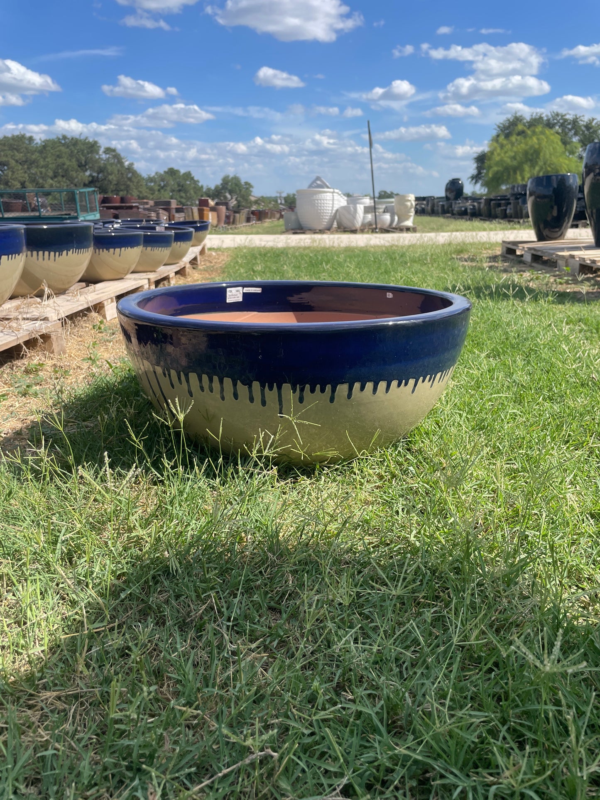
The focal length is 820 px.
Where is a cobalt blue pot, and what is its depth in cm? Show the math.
Position in the image: (294, 362)
Edge pixels: (129, 355), (455, 362)
Apparent size = √((455 - 129)² + (362 - 355)²) = 326 px
Physical size ≈ 70.1 cm
Depth = focal length · physical size / apparent size = 820 · 70.1 / 326 = 176.3 cm
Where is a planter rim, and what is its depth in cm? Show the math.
Position in the image: (292, 329)
Edge pixels: (117, 307), (469, 307)
Apparent size = 469 - 117 = 352 px
Physical size ≈ 74.1 cm
Depth = focal length · physical size / apparent size = 820 · 74.1 / 352 = 172.6 cm
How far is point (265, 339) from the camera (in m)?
1.652
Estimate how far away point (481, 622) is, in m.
1.395
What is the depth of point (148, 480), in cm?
184.2
